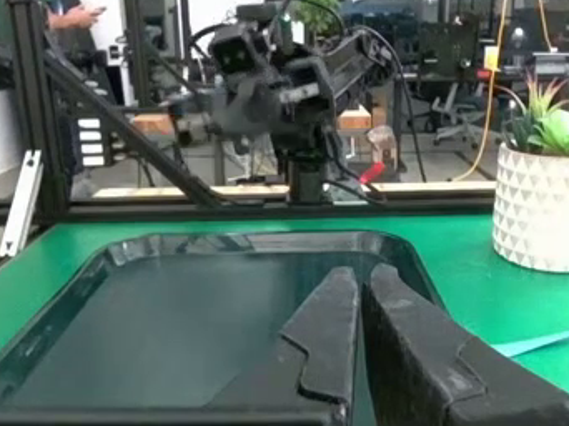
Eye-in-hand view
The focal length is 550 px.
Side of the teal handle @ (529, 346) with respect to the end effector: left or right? I'd say right.
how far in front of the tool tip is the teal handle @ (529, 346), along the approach 298mm or so.
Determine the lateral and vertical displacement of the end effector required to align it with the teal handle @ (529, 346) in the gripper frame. Move 171mm to the right and 218mm down.
